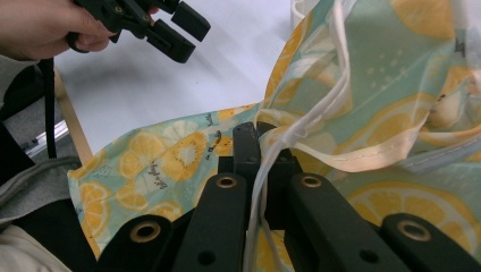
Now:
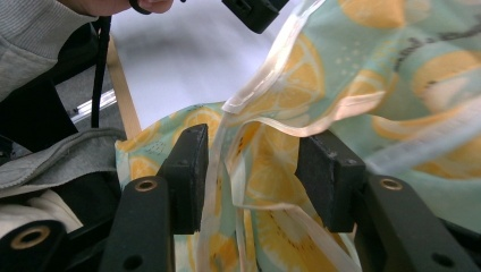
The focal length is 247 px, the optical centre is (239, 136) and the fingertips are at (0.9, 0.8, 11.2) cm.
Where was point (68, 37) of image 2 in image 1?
[11, 82]
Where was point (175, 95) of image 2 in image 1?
[122, 120]
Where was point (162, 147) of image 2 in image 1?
[109, 170]
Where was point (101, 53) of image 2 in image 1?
[48, 88]
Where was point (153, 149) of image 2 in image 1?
[101, 173]
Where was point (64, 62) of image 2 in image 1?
[11, 103]
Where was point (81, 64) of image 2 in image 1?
[28, 101]
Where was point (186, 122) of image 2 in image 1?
[130, 146]
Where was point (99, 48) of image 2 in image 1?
[45, 84]
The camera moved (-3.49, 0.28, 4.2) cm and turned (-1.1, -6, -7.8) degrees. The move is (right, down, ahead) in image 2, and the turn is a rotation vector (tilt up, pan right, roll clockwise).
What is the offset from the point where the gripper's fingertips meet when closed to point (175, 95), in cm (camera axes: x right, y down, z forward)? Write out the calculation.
In image 1: (122, 120)
Lens distortion: small
With the camera's turn undone = (122, 120) rotated by (1.1, 6, 7.8) degrees = (155, 103)
Disparity in x = 155 − 175 = -20 px
Pixels from centre = 155 − 239 = -84 px
Depth = (focal length × move right − pixels from centre × move ahead) / disparity = (247 × (-3.49) − (-84) × 4.2) / (-20) = (-862.03 − (-352.8)) / (-20) = -509.23 / (-20) = 25.5 cm
Right of the camera = (x − centre x) × depth / focal length = (175 − 239) × 25.5 / 247 = -6.6 cm
Down from the camera = (y − centre y) × depth / focal length = (95 − 136) × 25.5 / 247 = -4.2 cm
From the fingertips = (right, down, depth) − fingertips = (-6.6, -4.2, 25.5) − (0.9, 0.8, 11.2) = (-7.5, -5.0, 14.3) cm
Would closing now pinch that exact spot? no
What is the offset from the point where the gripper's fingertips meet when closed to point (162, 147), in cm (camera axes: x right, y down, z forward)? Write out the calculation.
In image 1: (109, 170)
Lens distortion: small, but the point shifts too little to triangulate reliably
Depth by eye ≈ 18.6 cm
Right of the camera = (x − centre x) × depth / focal length = (162 − 239) × 18.6 / 247 = -5.8 cm
Down from the camera = (y − centre y) × depth / focal length = (147 − 136) × 18.6 / 247 = 0.8 cm
From the fingertips = (right, down, depth) − fingertips = (-5.8, 0.8, 18.6) − (0.9, 0.8, 11.2) = (-6.7, 0.0, 7.4) cm
Would closing now pinch that exact spot? no
